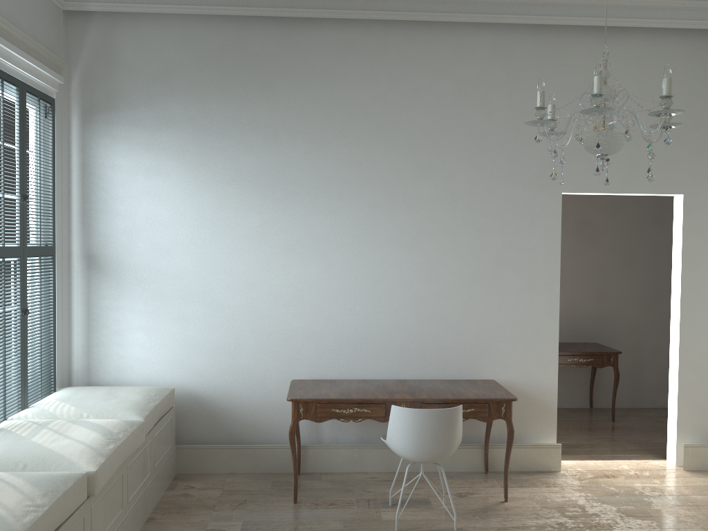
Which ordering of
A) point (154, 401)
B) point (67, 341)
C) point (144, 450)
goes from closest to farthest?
point (144, 450) < point (154, 401) < point (67, 341)

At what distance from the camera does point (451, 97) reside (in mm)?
4369

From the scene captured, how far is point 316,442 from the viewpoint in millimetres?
4402

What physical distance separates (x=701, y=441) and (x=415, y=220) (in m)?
2.69

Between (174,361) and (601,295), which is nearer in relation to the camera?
(174,361)

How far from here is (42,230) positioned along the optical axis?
3.98 metres

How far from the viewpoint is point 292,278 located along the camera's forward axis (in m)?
4.36

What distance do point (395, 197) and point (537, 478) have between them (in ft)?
7.22

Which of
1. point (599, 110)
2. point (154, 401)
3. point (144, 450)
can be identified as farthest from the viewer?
point (154, 401)

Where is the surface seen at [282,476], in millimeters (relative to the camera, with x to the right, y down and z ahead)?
(-496, 1459, 4249)

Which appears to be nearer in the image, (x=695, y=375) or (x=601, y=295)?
(x=695, y=375)

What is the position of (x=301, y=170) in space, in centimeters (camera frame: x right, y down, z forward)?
(-37, -67, 433)

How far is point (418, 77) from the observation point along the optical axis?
14.3 feet

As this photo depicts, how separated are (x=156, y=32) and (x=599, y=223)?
4.40 meters

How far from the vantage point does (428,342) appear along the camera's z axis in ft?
14.5

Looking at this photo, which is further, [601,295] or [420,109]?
[601,295]

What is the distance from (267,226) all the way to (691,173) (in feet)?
10.2

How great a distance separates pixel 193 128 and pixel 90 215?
0.94m

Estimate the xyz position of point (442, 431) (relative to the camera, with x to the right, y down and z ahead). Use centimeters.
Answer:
(49, 92, 339)

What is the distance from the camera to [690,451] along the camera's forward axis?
4.44 meters

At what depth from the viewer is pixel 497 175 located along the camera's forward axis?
4401mm

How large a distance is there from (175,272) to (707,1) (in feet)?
13.7

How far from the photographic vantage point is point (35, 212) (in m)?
3.75
